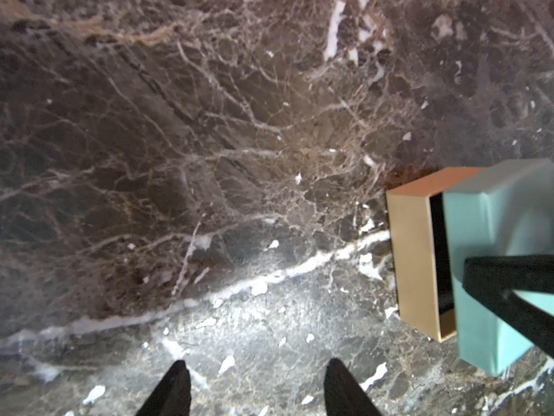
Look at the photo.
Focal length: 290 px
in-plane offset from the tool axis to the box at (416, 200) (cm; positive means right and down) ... 8.0, -3.0
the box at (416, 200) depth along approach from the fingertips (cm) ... 6.6
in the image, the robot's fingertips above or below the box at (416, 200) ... below
